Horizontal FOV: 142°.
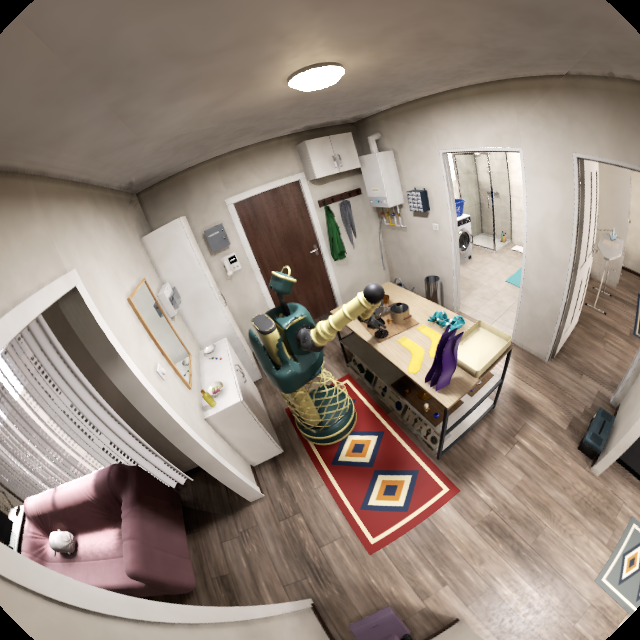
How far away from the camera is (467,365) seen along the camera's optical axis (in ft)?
4.591

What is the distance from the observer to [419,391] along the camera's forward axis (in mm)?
1833

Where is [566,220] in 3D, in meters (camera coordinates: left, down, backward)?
(-1.931, -0.780, -1.258)

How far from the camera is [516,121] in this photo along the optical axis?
1177mm

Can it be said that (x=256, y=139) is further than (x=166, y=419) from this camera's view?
Yes

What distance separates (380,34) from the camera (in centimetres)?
58.3

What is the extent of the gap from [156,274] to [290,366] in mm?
1628

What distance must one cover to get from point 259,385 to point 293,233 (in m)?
1.985

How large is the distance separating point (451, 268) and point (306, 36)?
283.7 cm

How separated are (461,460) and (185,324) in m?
2.851

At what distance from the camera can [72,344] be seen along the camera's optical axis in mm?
1235

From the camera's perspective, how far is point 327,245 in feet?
11.504

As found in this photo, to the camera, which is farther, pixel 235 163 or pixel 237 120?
pixel 235 163

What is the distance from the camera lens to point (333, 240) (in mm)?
3348

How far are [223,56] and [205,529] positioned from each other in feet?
10.061

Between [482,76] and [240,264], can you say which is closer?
[482,76]

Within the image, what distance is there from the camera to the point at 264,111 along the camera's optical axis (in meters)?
1.441

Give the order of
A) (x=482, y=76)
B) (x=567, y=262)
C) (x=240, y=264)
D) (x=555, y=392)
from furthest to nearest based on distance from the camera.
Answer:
1. (x=240, y=264)
2. (x=555, y=392)
3. (x=567, y=262)
4. (x=482, y=76)

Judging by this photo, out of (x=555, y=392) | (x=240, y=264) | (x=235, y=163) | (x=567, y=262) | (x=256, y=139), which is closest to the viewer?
(x=567, y=262)

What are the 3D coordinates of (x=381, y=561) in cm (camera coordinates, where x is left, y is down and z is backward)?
(-41.4, 162.7, -116.8)

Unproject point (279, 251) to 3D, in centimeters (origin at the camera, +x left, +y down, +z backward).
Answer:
(52.9, -89.4, -327.0)

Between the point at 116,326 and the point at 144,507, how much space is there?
1416 millimetres

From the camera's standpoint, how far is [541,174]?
1.267 metres
